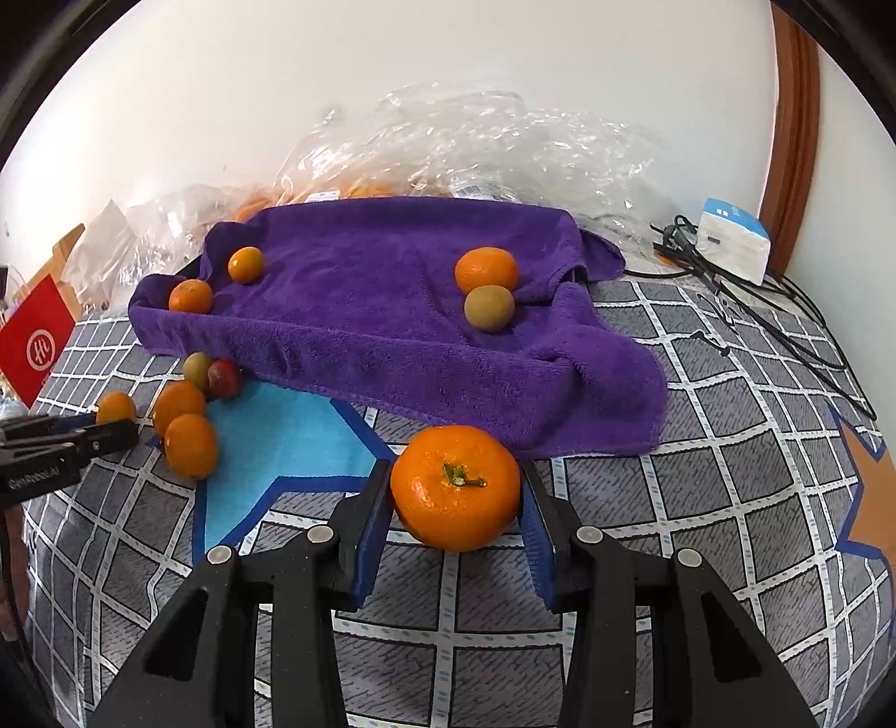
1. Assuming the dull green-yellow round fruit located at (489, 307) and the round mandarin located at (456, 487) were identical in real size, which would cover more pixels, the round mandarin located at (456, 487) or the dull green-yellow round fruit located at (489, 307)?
The round mandarin
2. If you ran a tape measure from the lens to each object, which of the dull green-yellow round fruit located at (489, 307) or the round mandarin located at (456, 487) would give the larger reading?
The dull green-yellow round fruit
